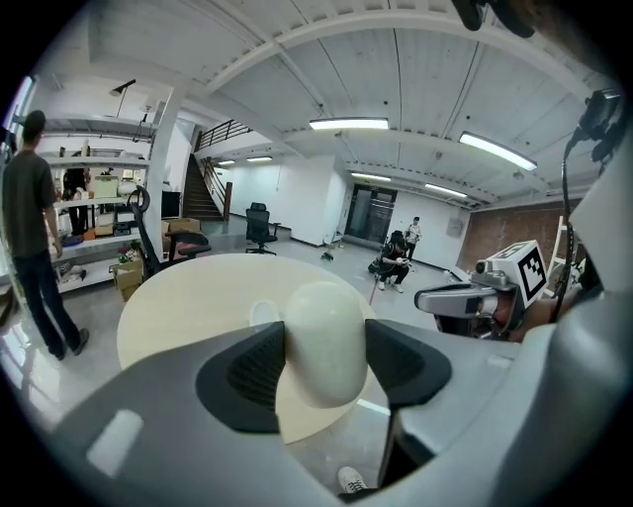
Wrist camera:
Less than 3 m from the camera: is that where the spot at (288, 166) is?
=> No
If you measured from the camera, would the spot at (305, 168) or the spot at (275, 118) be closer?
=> The spot at (275, 118)
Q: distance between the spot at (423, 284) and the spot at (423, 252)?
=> About 2.60 m
